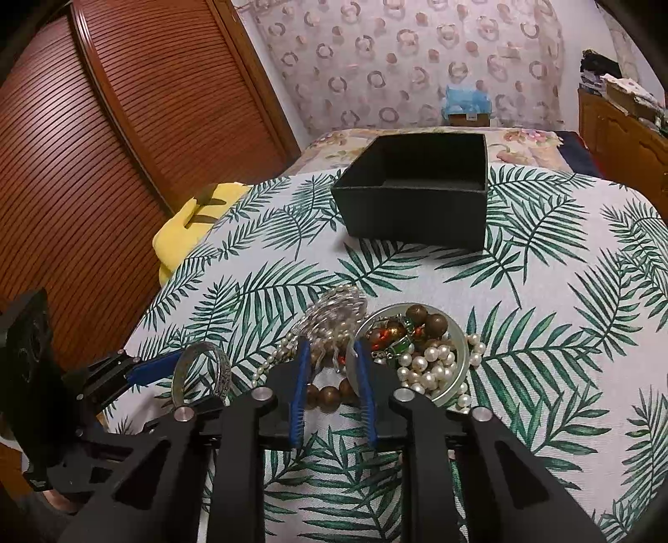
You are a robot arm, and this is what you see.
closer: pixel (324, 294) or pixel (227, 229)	pixel (324, 294)
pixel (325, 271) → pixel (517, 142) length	46 in
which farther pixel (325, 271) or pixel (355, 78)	pixel (355, 78)
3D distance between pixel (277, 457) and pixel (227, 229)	13 in
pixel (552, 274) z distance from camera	6 in
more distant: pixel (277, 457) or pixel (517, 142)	pixel (517, 142)
